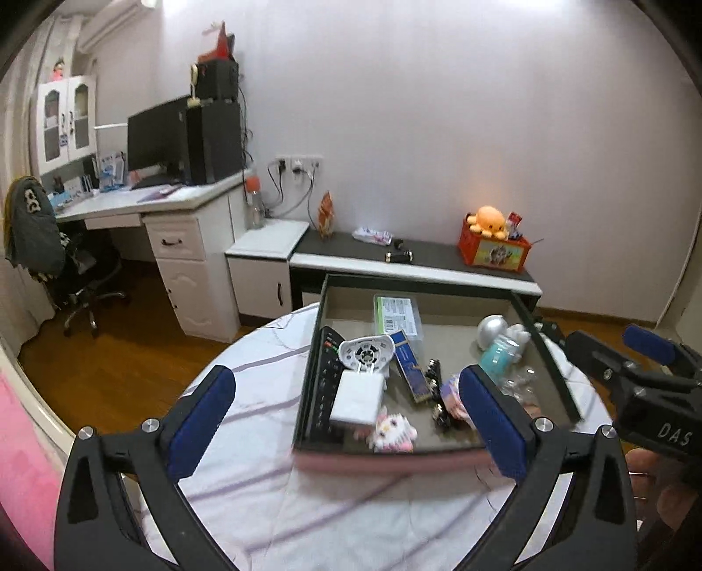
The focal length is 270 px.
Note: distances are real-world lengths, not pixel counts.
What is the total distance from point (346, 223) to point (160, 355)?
3.904 ft

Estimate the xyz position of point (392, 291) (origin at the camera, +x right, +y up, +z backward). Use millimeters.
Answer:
(65, -3, -363)

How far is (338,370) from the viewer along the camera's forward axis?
27.1cm

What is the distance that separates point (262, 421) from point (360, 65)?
1.346m

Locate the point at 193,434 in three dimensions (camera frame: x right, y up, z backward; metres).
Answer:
(-0.049, -0.047, -0.069)

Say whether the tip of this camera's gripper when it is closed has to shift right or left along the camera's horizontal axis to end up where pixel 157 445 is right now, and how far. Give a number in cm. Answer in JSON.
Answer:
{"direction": "left", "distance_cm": 5.5}

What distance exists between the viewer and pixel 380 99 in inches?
39.68

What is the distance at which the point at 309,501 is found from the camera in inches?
6.84

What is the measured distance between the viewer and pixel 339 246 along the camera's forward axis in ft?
4.087

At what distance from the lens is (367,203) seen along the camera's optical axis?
51.42 inches

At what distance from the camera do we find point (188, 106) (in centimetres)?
79.0

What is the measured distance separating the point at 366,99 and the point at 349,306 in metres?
1.107

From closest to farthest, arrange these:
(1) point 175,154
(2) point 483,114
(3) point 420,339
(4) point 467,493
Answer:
(4) point 467,493
(3) point 420,339
(2) point 483,114
(1) point 175,154

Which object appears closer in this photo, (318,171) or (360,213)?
(318,171)

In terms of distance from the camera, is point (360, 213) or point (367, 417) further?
point (360, 213)

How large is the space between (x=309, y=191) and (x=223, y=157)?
475 millimetres

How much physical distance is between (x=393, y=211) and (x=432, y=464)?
1.265 meters

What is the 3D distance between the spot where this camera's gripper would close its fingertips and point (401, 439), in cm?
13.1

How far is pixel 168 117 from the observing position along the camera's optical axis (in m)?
0.961

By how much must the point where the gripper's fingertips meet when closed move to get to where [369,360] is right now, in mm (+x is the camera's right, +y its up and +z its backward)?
(25, -36, -132)

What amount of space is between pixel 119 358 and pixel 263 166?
50.76 inches

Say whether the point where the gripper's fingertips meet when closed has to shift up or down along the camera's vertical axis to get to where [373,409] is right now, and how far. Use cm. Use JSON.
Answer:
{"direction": "down", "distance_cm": 6.6}

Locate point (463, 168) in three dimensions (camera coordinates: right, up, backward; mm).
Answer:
(580, 589, -1134)

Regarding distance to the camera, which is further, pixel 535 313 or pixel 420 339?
pixel 535 313

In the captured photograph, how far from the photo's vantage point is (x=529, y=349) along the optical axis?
0.943ft

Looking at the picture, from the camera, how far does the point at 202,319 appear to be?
1.167 metres

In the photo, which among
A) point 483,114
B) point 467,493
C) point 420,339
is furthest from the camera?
point 483,114
